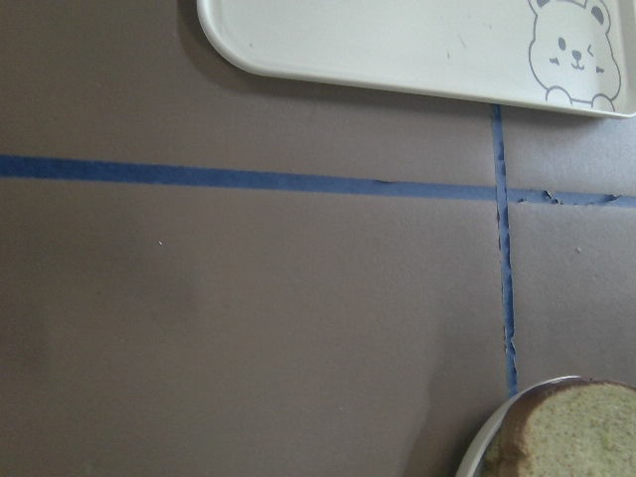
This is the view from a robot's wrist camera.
Prompt: Which object has the greater depth, the surface at (363, 409) or the surface at (12, 390)? Use a full sentence.
Response: Depth comparison of the surface at (363, 409) and the surface at (12, 390): the farther is the surface at (363, 409).

Prompt: Can you tell how far the surface at (166, 276) is from the camera? Give it in m. Round it. Use a full sentence.
Response: The surface at (166, 276) has a depth from the camera of 0.23 m.

Prompt: Of the surface at (534, 413) and the surface at (28, 393), which is a longer way from the camera? Use a full sentence.
Response: Of the surface at (534, 413) and the surface at (28, 393), the one with the larger depth is the surface at (534, 413).

Prompt: The surface at (363, 409) and the surface at (166, 276): distance? Give it in m. Round it. Use a full sentence.
Response: The distance separating the surface at (363, 409) and the surface at (166, 276) is roughly 0.14 m.

Prompt: From where this photo was taken, how far away is the surface at (452, 31)? Give it in m. Round it. Use a full sentence.
Response: In camera coordinates, the surface at (452, 31) has a depth of 0.32 m.

Prompt: i need the depth for the surface at (463, 393)
Give it in m. Round it. Tell me briefly.
Response: The surface at (463, 393) sits 0.30 m from the camera.

Prompt: What distance separates the surface at (12, 390) from the surface at (534, 413)? Give it in m. Round it. Use a full sentence.
Response: The segment joining the surface at (12, 390) and the surface at (534, 413) has a length of 0.27 m.

Prompt: Please determine how far apart the surface at (463, 393) and the surface at (452, 31) are. Give it in m. Round it. Use a full sentence.
Response: The surface at (452, 31) lies at a distance from the surface at (463, 393) of about 0.24 m.

